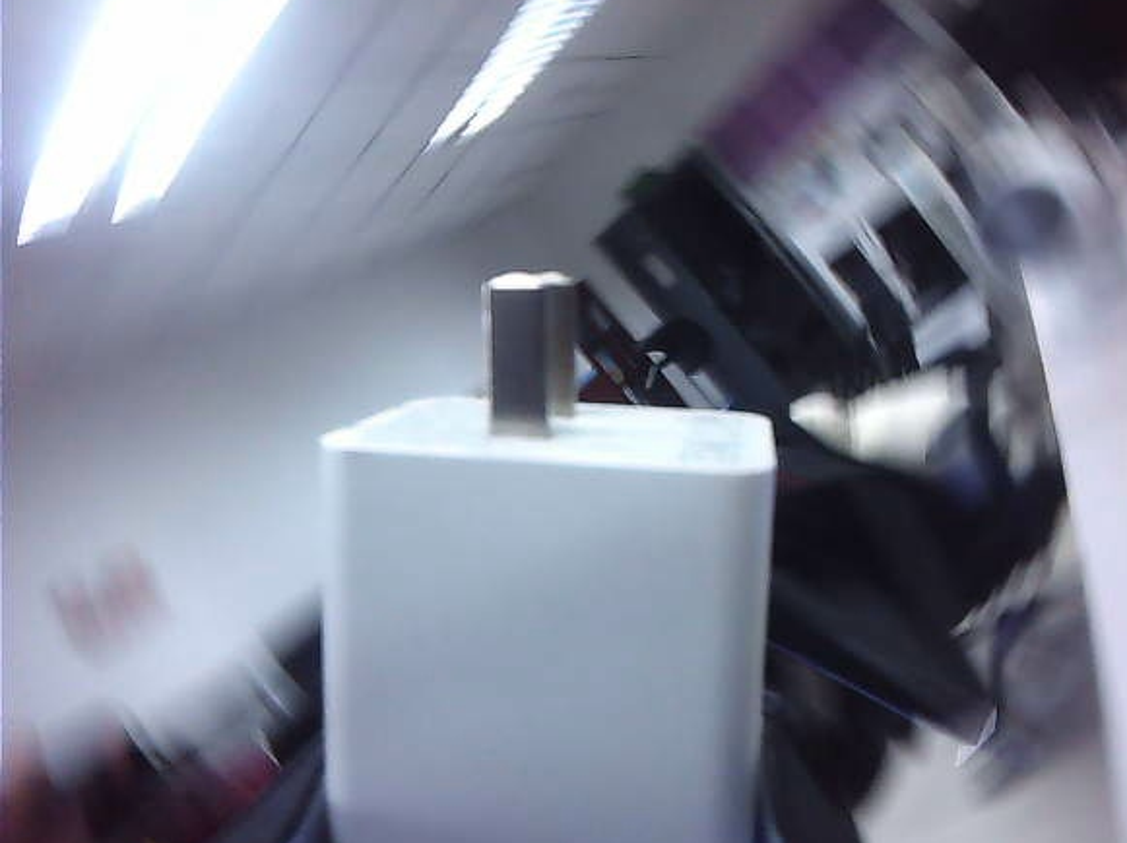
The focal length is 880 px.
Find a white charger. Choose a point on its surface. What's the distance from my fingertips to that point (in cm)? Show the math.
Where the fingertips would meet: pixel (549, 743), depth ≈ 9.6 cm
White charger: pixel (549, 636), depth ≈ 8.6 cm
Ahead = object depth - fingertip depth = 8.6 - 9.6 = -1.0 cm
Right of the fingertips ≈ 0.1 cm
Down from the fingertips ≈ -1.4 cm
Total distance = √(ahead² + right² + down²) = √((-1.0)² + 0.1² + (-1.4)²) = 1.7 cm
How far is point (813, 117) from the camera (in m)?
5.087
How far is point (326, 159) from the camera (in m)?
3.622
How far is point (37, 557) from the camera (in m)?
2.937
